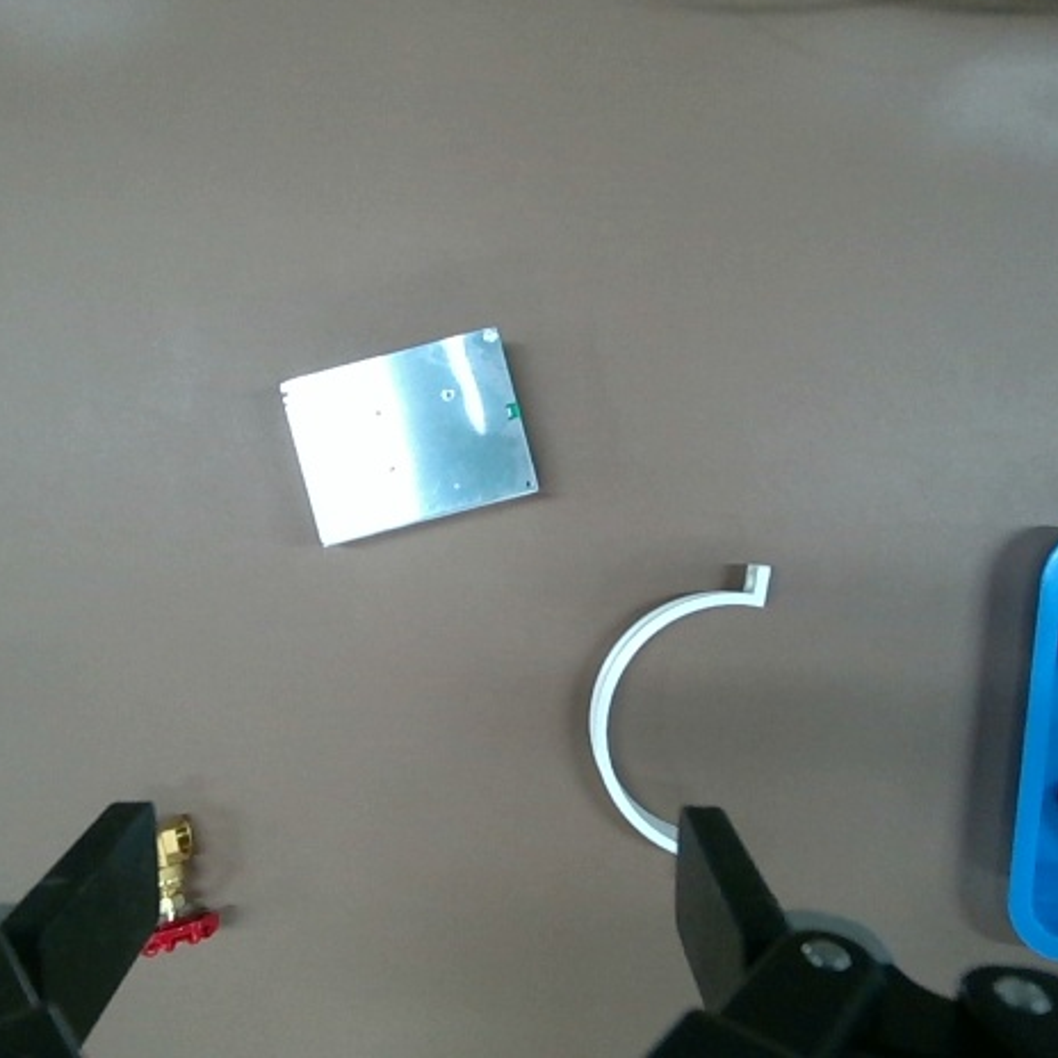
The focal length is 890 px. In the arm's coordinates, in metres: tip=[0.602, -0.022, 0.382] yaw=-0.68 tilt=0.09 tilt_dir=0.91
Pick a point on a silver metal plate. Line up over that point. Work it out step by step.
Silver metal plate: at (407, 436)
Where the gripper would land: (459, 624)
Offset right in the image: about -0.028 m
Offset up in the image: about 0.114 m
Image right, in the arm's axes = (cos(yaw), sin(yaw)) = (cos(-0.68), sin(-0.68)) = (0.778, -0.629)
Image up, in the arm's axes = (-sin(yaw), cos(yaw)) = (0.629, 0.778)
Move = offset right * image right + offset up * image up = -0.028 * (0.778, -0.629) + 0.114 * (0.629, 0.778) = (0.050, 0.106) m
Target = tip + move = (0.602, -0.022) + (0.050, 0.106) = (0.652, 0.084) m
Distance to move = sqrt(0.050^2 + 0.106^2) = 0.117 m
Lined up already (within 0.02 m)? 0.117 >= 0.02, so no
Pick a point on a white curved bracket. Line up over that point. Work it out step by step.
White curved bracket: at (660, 831)
Where the gripper would land: (459, 624)
Offset right in the image: about 0.120 m
Offset up in the image: about -0.125 m
Image right, in the arm's axes = (cos(yaw), sin(yaw)) = (cos(-0.68), sin(-0.68)) = (0.778, -0.629)
Image up, in the arm's axes = (-sin(yaw), cos(yaw)) = (0.629, 0.778)
Move = offset right * image right + offset up * image up = 0.120 * (0.778, -0.629) + (-0.125) * (0.629, 0.778) = (0.015, -0.173) m
Target = tip + move = (0.602, -0.022) + (0.015, -0.173) = (0.617, -0.195) m
Distance to move = sqrt(0.015^2 + (-0.173)^2) = 0.174 m
Lined up already (within 0.02 m)? 0.174 >= 0.02, so no
